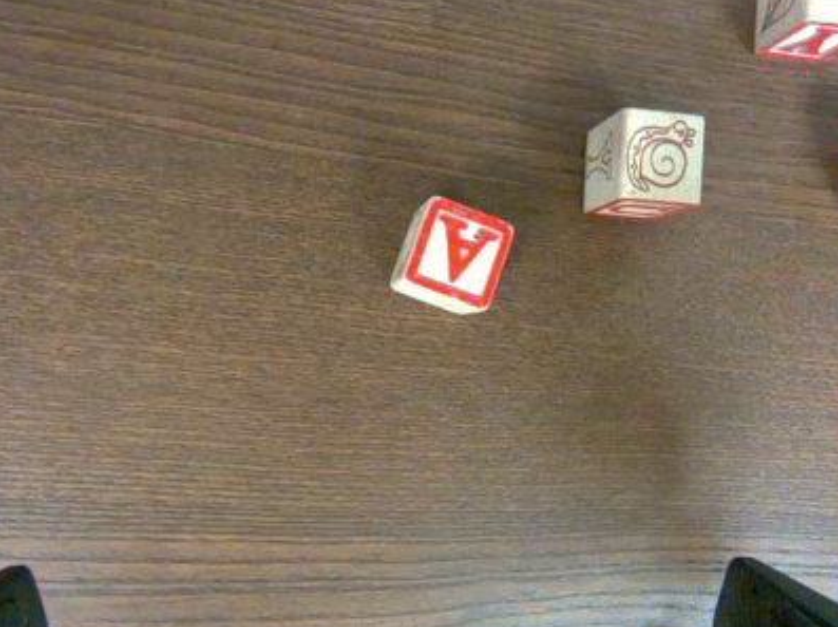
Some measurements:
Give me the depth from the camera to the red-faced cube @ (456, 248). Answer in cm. Maybe 22.4 cm.
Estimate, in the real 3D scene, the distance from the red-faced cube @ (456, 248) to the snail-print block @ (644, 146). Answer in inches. About 2.9 in.
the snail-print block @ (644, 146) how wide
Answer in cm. Around 3.8 cm across.
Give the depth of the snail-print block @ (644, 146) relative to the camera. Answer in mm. I'd estimate 232 mm.
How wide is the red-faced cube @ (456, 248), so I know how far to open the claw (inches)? 1.3 in
